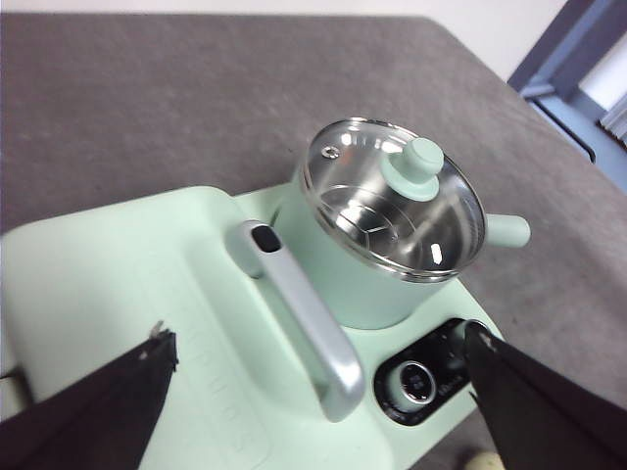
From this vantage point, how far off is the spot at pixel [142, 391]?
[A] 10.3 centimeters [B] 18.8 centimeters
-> [A]
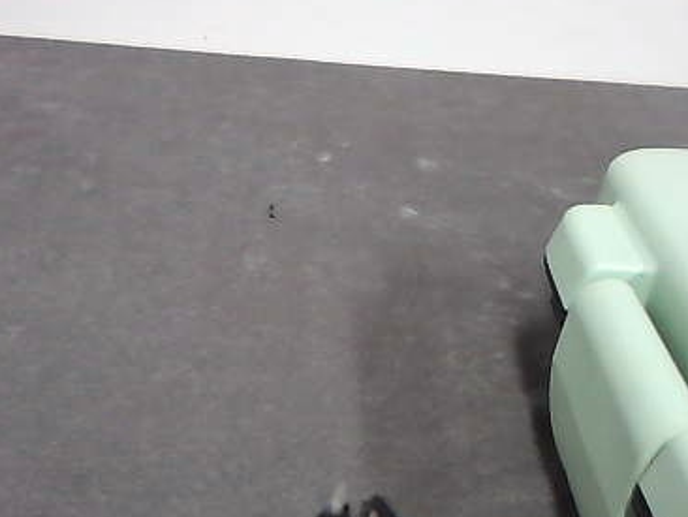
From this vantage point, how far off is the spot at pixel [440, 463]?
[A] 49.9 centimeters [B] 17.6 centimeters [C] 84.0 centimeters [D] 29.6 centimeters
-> [D]
